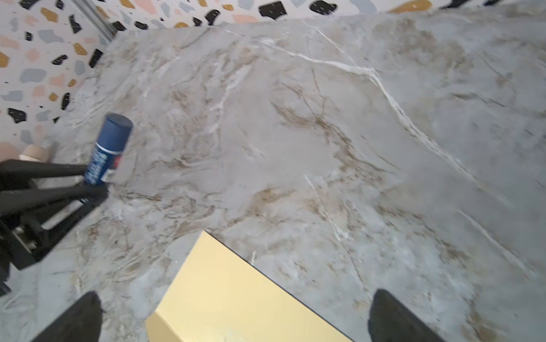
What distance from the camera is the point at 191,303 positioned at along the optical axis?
13.40 inches

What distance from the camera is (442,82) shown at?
14.51 inches

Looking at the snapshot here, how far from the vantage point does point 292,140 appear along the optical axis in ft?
1.302

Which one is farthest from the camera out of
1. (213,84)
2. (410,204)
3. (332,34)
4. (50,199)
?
(213,84)

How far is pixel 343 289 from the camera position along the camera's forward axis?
305 millimetres

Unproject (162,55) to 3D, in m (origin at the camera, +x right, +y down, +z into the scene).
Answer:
(-0.259, -0.252, 0.592)

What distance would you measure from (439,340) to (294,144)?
32.1 centimetres

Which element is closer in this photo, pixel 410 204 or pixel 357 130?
pixel 410 204

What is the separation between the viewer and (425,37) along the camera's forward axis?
15.89 inches

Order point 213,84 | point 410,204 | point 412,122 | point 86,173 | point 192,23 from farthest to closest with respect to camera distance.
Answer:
point 192,23 → point 213,84 → point 412,122 → point 410,204 → point 86,173

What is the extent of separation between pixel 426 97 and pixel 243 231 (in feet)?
0.917

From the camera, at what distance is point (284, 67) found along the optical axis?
0.459m

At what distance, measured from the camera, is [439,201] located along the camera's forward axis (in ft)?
1.033

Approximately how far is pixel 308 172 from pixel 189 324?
0.227 m

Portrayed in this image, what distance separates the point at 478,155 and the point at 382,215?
0.115 meters

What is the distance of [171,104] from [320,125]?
294 mm

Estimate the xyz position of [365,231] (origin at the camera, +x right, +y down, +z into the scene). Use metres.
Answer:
(0.098, 0.060, 0.322)

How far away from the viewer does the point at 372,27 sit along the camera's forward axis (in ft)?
1.440

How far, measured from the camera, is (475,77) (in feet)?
1.180

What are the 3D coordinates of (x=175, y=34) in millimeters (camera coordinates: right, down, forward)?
(-235, -307, 611)

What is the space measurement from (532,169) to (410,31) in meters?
0.223

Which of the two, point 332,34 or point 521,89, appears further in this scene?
point 332,34

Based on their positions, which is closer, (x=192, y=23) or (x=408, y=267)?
(x=408, y=267)
